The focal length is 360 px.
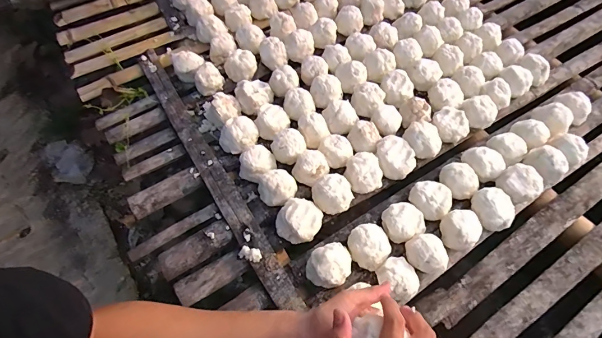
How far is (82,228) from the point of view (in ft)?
4.640

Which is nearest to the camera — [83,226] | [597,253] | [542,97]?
[597,253]

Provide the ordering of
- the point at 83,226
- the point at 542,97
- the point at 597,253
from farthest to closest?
the point at 83,226 > the point at 542,97 > the point at 597,253

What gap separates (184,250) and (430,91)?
617 mm

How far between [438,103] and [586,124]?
1.130 feet

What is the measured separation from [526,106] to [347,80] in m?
0.426

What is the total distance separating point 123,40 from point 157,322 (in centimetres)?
74.9

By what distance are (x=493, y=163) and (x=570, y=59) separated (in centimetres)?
45.7

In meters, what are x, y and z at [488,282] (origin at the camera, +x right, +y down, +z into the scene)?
(0.334, 0.202, 0.639)

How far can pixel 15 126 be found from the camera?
1.589 meters

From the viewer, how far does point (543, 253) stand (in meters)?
0.660

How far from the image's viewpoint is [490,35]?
2.850ft

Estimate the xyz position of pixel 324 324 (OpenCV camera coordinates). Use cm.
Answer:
(2.5, 16.8, 38.9)

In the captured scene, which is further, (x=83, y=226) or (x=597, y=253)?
(x=83, y=226)

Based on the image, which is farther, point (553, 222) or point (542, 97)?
point (542, 97)

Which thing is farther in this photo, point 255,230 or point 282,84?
point 282,84

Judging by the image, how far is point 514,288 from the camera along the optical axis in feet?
2.071

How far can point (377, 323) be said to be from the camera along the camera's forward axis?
378mm

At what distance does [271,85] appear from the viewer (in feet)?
2.612

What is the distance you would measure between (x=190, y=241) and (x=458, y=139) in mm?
582

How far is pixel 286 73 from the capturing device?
31.00 inches

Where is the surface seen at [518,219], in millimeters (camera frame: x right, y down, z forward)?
(424, 98, 696)

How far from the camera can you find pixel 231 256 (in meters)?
0.648
